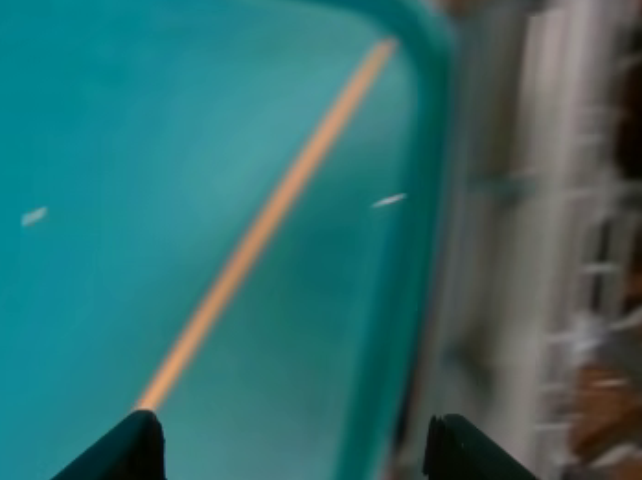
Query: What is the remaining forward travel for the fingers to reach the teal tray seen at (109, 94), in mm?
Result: 153 mm.
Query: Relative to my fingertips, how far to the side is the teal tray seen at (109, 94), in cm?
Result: 7.1 cm left.
